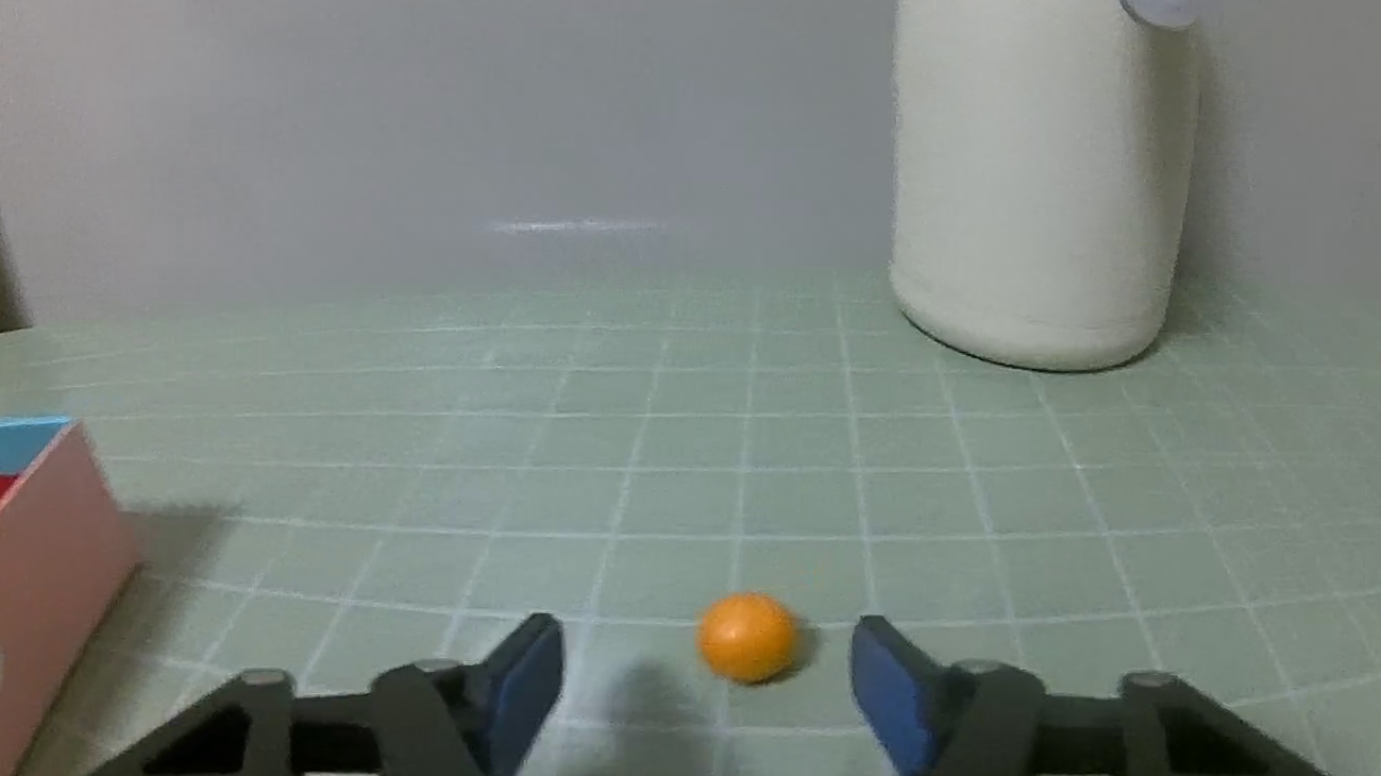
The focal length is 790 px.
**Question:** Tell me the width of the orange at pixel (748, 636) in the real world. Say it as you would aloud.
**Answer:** twenty-three millimetres

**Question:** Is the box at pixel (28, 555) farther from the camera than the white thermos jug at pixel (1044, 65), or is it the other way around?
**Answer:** the white thermos jug

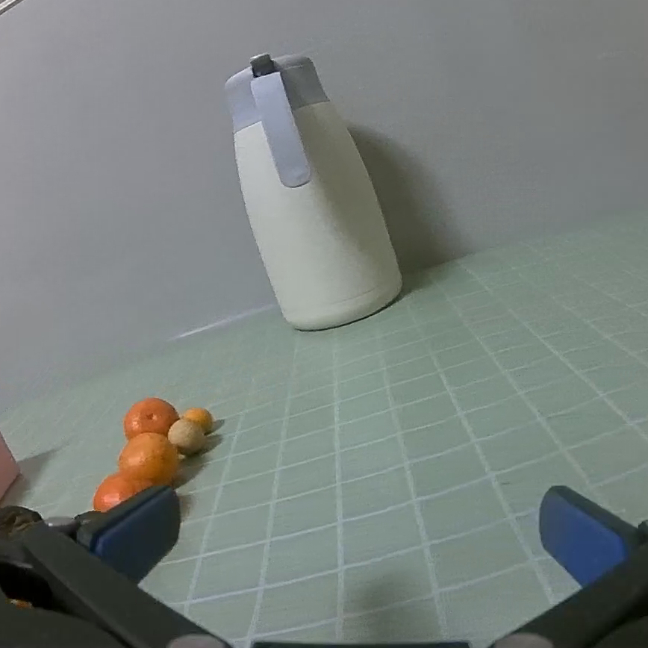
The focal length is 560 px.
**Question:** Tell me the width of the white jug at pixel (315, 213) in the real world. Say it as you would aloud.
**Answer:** one hundred twenty-five millimetres

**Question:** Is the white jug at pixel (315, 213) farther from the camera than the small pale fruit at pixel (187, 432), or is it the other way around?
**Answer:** the white jug

